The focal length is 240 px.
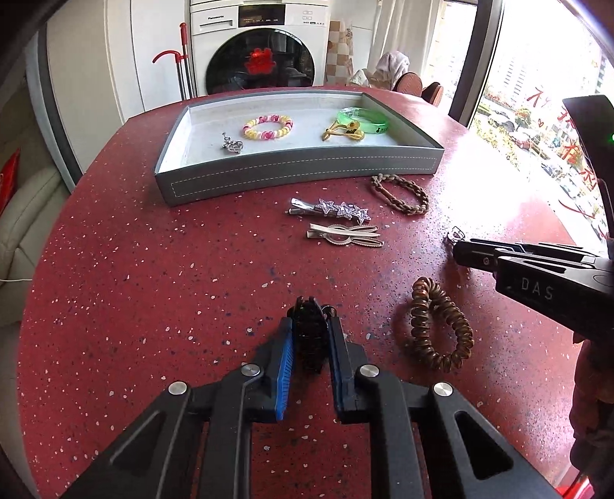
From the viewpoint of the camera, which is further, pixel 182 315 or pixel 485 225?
pixel 485 225

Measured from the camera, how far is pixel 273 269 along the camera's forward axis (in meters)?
0.15

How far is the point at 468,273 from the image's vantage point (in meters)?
0.16

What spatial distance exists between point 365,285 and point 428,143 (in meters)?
0.20

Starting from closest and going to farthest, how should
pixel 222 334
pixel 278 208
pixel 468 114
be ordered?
1. pixel 222 334
2. pixel 278 208
3. pixel 468 114

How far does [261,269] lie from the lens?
153 mm

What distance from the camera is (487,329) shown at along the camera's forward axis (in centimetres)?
12.9

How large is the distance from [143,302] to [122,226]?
0.09 meters

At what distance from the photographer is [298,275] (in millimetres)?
151

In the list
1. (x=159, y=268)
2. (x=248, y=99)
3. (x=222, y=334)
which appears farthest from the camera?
(x=248, y=99)

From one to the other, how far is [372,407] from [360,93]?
42.8 centimetres

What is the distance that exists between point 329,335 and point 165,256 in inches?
5.19

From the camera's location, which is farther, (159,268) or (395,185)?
(395,185)

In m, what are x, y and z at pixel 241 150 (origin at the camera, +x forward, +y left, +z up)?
(0.242, 0.072, 0.110)

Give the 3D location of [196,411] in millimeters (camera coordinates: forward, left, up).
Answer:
(57, 35, -50)

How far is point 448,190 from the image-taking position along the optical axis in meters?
0.23

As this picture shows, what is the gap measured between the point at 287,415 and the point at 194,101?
0.55 metres

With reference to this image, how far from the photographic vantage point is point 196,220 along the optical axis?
0.18 metres

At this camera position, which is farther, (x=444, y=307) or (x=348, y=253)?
(x=348, y=253)

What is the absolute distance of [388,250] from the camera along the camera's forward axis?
0.17 m

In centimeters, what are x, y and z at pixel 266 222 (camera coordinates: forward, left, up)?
(17.9, 3.1, 2.0)

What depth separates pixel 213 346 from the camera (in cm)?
11.9

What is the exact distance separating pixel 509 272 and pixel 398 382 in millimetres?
82
